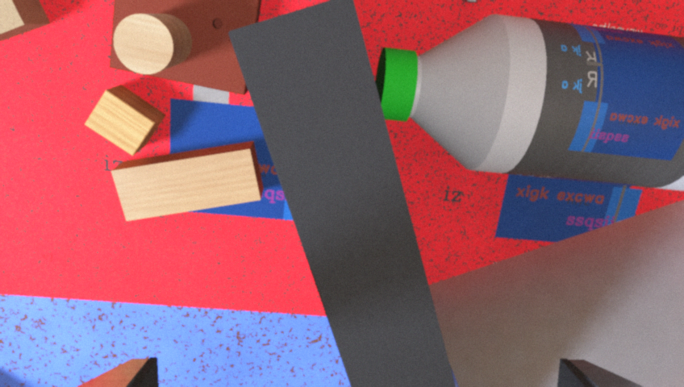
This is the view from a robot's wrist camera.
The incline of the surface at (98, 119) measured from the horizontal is 0 deg.
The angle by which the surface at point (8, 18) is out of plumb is 79 deg.
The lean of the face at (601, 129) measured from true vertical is 81 deg.
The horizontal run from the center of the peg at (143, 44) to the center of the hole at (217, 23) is 2.4 cm.
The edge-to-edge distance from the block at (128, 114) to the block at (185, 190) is 0.6 cm.
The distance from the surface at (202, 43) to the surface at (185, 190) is 6.9 cm.
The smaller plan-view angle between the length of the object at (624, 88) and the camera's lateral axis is 7 deg.
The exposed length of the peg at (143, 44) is 3.4 cm.
